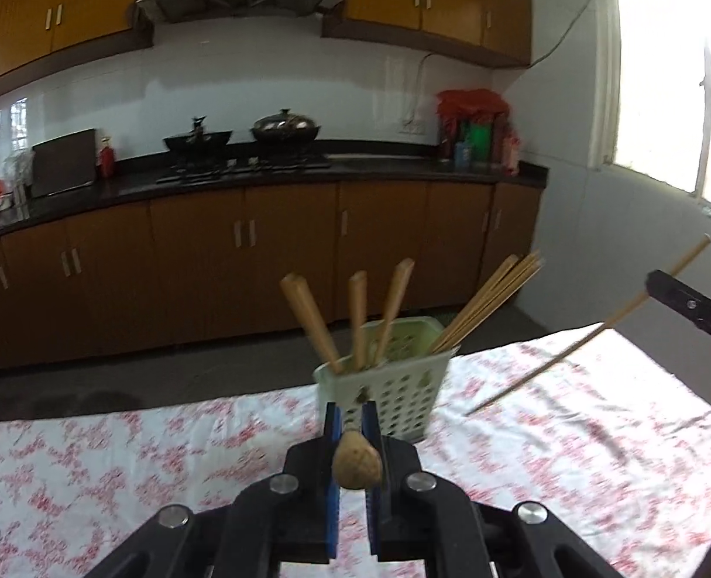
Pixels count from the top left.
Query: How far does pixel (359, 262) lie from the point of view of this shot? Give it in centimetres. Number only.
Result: 160.5
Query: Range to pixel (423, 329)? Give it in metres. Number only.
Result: 0.382
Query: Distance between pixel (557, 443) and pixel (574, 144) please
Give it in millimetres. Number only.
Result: 1700
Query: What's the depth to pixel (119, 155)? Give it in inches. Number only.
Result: 58.5
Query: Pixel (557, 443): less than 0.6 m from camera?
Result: yep
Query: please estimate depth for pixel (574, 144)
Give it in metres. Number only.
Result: 1.499
